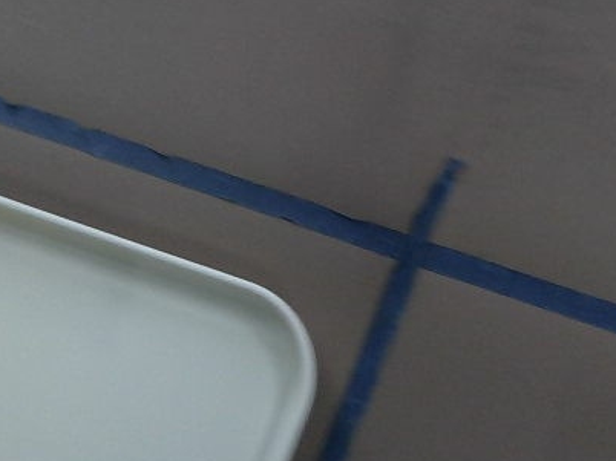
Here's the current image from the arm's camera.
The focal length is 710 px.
How much distance separates the camera from the spot at pixel (114,137)? Give it in mm. 271 millimetres.
Measure the spot at pixel (506,251) to the spot at pixel (114,137), straight line. Give it in mm. 152 millimetres.
What distance separates the spot at pixel (613,360) from the camera? Give it in mm. 245 millimetres.
I'd like the distance from the camera to the spot at pixel (417,37). Give it in mm. 268 millimetres.
Tell me the distance from the viewpoint to the spot at pixel (201,282). Give it in mm. 254 millimetres.
